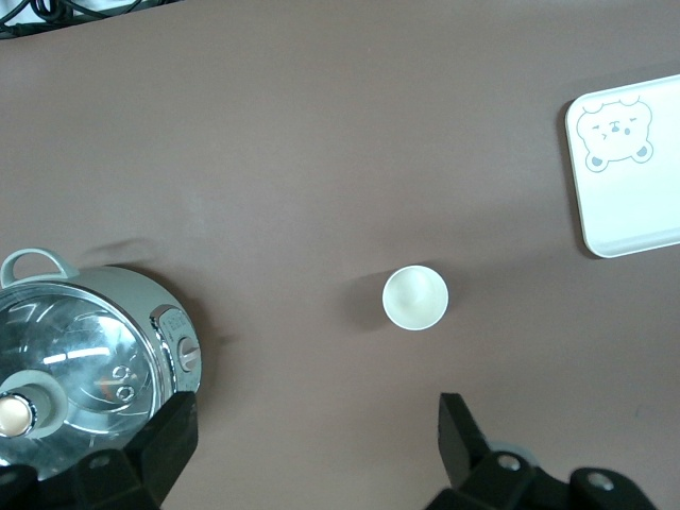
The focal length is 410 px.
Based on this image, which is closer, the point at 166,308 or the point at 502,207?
the point at 166,308

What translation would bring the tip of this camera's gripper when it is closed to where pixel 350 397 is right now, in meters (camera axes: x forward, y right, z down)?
(0.415, 0.020, 0.132)

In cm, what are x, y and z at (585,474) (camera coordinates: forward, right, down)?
(9.9, 5.9, 5.2)

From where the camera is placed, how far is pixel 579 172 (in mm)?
553

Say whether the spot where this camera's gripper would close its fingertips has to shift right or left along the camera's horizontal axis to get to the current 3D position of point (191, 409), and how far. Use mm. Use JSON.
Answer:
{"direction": "left", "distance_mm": 45}

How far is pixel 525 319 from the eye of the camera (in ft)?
1.875

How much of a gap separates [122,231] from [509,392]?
1.912 ft

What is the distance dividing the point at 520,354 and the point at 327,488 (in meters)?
0.334

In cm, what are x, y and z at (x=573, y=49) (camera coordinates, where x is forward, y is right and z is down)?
(54.5, 30.7, -28.1)

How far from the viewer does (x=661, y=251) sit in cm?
56.5

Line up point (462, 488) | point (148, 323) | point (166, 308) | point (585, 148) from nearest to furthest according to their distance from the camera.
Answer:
point (462, 488) < point (148, 323) < point (166, 308) < point (585, 148)

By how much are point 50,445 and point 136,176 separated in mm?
349

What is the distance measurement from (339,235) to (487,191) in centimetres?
20.9

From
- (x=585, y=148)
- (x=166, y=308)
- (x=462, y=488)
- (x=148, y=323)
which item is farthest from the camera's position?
(x=585, y=148)

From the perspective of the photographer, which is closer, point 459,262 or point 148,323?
point 148,323

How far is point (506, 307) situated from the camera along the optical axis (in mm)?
570

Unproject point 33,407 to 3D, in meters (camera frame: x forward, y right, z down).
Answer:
(0.385, -0.292, 0.139)

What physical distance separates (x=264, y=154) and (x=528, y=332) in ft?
1.440

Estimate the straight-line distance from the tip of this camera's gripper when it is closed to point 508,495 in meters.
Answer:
0.086

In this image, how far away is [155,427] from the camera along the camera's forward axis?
12.5 centimetres

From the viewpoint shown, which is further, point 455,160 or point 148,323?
point 455,160

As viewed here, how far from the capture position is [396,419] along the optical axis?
1.908 ft

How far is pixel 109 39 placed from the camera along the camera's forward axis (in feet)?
1.774

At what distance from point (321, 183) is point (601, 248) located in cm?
39.2

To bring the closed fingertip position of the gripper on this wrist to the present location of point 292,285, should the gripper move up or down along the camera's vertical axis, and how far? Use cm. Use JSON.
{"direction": "up", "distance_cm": 2.7}

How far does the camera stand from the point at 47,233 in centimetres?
55.9

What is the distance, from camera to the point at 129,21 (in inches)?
21.23
